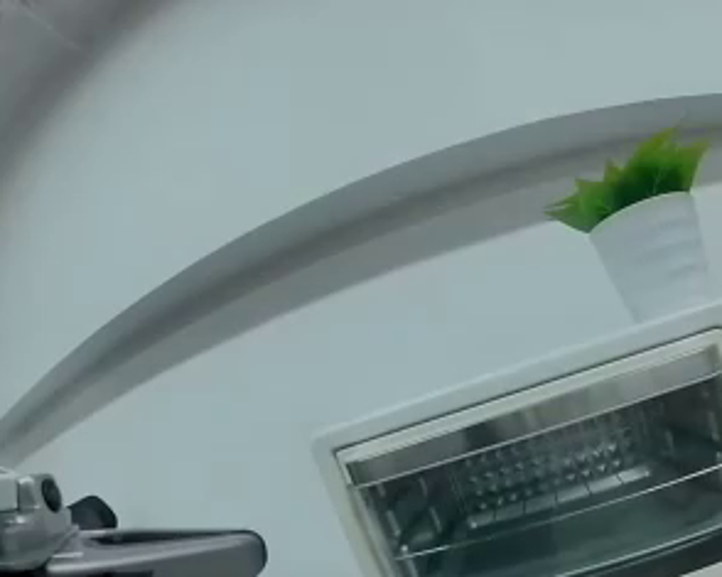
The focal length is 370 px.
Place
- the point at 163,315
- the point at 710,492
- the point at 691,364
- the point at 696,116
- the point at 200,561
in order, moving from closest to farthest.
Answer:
the point at 200,561
the point at 691,364
the point at 710,492
the point at 696,116
the point at 163,315

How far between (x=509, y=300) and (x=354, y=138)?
48.1 centimetres

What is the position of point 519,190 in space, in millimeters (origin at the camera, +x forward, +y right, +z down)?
(829, 345, -242)

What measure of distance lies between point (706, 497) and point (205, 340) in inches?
45.91

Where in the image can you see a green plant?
(649, 229)

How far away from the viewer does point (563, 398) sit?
0.717ft

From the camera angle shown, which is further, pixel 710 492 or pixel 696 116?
pixel 696 116

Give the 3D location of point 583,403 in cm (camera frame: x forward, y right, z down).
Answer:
(21.0, 14.7, 7.2)

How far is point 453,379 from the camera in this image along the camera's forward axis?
0.782 metres

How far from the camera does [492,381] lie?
0.248 meters

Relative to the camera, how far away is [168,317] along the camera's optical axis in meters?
1.167

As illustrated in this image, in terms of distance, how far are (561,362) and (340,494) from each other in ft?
0.688

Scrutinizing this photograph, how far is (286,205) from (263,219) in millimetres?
60

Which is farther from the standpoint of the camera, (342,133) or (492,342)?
(342,133)

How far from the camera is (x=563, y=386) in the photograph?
22.3 centimetres

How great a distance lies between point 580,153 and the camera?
2.605 feet

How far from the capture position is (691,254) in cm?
23.7

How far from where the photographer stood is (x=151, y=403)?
1148mm
